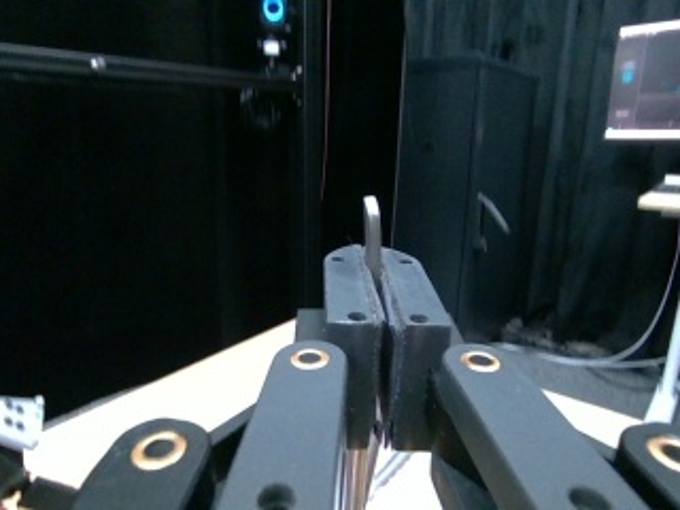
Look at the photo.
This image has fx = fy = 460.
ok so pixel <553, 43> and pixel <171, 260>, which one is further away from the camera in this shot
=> pixel <553, 43>
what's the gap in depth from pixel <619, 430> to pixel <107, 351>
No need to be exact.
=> 0.8 m
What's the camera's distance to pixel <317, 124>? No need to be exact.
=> 1.5 m
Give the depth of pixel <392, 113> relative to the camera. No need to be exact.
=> 1.4 m
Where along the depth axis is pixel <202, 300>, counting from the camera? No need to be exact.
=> 1.4 m
